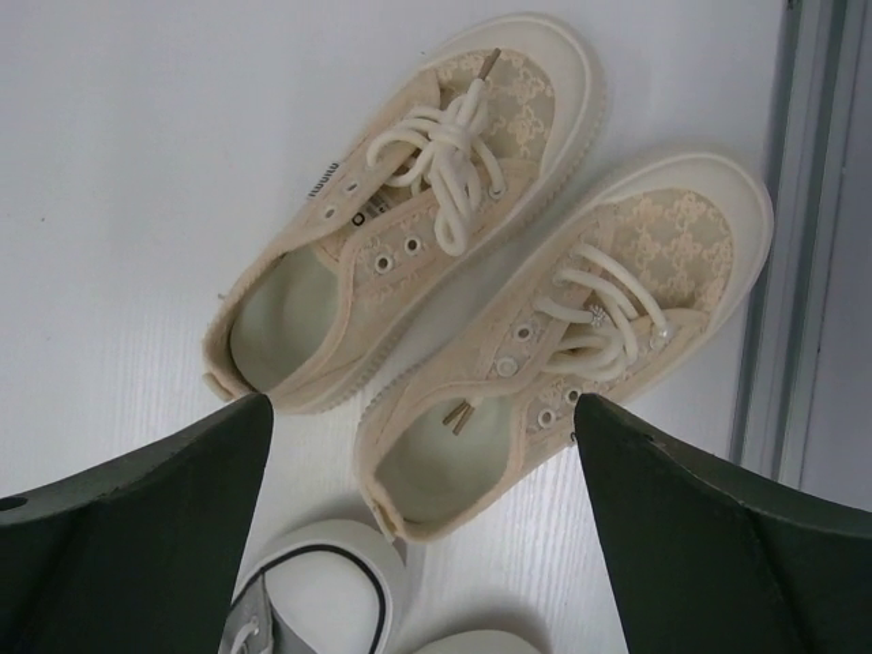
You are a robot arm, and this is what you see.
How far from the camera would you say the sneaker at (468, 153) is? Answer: ~8.6 inches
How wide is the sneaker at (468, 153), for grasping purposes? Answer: ~2.9 inches
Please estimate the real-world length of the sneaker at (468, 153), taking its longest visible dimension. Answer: ~8.8 inches
